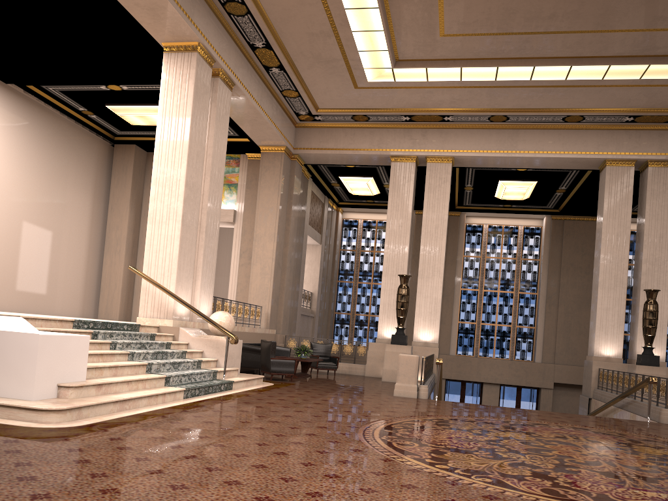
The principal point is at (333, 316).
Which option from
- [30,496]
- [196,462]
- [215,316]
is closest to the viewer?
[30,496]

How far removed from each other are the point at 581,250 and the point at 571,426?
15.0 meters

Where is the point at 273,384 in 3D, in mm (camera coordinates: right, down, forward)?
(-1188, 1326, 11195)

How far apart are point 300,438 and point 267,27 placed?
946 cm

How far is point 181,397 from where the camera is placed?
7832 millimetres

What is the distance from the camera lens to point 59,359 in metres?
6.02

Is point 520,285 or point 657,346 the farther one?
point 520,285

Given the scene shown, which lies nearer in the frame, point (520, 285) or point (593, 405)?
point (593, 405)

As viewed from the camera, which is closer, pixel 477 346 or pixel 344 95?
pixel 344 95

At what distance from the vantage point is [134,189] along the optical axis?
1760 cm

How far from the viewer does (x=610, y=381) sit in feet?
45.1

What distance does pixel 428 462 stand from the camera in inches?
200

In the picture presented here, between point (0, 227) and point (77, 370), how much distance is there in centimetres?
945

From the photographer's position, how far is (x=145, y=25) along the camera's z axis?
1039 centimetres

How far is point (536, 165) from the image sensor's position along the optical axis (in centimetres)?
1631

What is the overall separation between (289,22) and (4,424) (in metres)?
9.74

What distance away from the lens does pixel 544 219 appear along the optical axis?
22.4 meters

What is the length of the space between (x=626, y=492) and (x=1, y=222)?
14.3 metres

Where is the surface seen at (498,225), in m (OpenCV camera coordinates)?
(6.57, -3.65, 23.02)

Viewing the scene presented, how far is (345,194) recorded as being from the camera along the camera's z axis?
2199 centimetres

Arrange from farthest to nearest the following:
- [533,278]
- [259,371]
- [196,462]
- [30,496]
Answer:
[533,278] > [259,371] > [196,462] > [30,496]

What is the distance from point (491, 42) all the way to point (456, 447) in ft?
31.4

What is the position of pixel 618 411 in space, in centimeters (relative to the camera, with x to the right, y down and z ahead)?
(616, 207, 1244)
